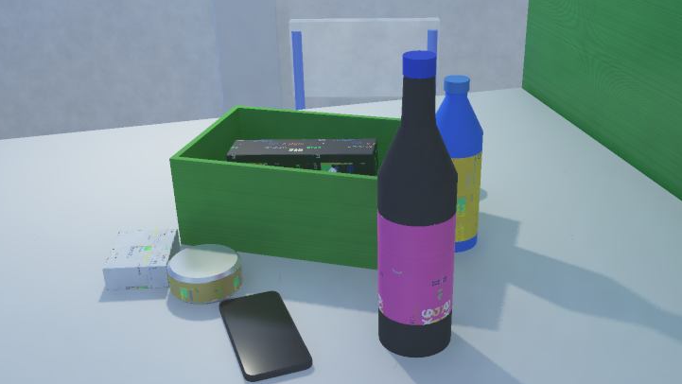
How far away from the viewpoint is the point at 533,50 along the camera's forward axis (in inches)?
58.98

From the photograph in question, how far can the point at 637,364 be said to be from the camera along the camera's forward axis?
0.77 metres

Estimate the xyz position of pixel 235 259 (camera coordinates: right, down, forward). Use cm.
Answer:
(-12.2, 7.8, 90.8)

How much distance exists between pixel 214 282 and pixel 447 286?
10.56 inches

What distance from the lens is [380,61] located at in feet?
7.33

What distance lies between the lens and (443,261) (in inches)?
29.52

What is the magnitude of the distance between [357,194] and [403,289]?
7.16 inches

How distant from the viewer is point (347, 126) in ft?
3.58

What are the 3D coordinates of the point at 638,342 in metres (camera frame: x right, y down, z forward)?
(0.305, 0.155, 0.801)

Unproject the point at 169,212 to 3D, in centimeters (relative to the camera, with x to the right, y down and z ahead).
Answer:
(-23.9, 2.8, 110.0)

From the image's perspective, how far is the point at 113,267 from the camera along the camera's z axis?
0.91 m

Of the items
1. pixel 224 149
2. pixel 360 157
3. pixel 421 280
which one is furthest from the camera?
pixel 224 149

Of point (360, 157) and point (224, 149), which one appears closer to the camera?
point (360, 157)

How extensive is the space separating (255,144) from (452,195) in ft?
1.23

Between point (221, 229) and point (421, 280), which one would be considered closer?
point (421, 280)

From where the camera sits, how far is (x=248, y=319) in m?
0.84

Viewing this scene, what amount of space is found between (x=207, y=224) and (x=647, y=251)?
1.800 ft

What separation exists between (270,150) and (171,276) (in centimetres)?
21.6

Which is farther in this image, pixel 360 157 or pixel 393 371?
pixel 360 157

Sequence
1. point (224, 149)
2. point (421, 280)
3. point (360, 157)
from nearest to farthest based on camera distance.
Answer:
1. point (421, 280)
2. point (360, 157)
3. point (224, 149)

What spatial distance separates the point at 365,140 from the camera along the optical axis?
1012 millimetres

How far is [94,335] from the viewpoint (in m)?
0.84
